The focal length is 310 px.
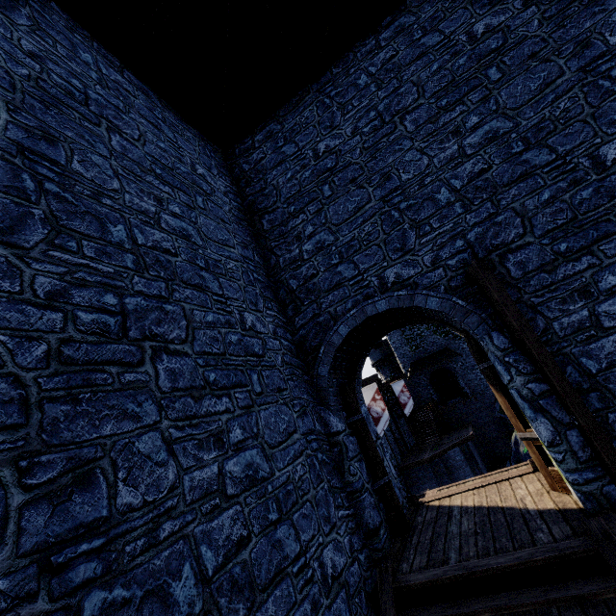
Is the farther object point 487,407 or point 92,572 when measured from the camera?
point 487,407

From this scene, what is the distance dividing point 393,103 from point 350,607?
27.5ft

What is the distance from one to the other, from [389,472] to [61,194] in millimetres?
7210

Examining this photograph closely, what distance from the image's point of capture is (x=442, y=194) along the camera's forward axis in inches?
217

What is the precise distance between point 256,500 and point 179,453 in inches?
43.9

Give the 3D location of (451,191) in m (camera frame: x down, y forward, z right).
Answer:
(-2.07, 5.45, 2.55)

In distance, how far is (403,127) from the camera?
6094 millimetres

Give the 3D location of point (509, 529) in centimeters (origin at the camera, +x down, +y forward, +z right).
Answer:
(303, 421, 276)

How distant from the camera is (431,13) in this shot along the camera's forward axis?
20.6ft

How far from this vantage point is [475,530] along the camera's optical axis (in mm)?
4547

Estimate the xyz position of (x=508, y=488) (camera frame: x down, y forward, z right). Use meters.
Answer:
(3.23, 5.51, 3.59)

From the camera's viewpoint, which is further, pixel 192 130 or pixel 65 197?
pixel 192 130

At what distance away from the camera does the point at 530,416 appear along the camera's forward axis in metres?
4.29

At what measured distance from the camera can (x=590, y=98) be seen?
15.6 ft

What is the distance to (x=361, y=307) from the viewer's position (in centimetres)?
574

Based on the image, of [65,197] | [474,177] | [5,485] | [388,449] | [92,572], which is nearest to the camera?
[5,485]

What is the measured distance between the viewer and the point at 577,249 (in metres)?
4.49

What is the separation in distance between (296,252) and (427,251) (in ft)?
8.84

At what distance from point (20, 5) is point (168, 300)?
446 centimetres

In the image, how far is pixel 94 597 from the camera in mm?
1909

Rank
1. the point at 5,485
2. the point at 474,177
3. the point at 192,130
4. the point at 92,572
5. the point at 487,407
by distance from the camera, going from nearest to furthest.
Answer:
1. the point at 5,485
2. the point at 92,572
3. the point at 474,177
4. the point at 192,130
5. the point at 487,407

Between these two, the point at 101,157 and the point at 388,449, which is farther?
the point at 388,449

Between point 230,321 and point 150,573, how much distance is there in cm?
296
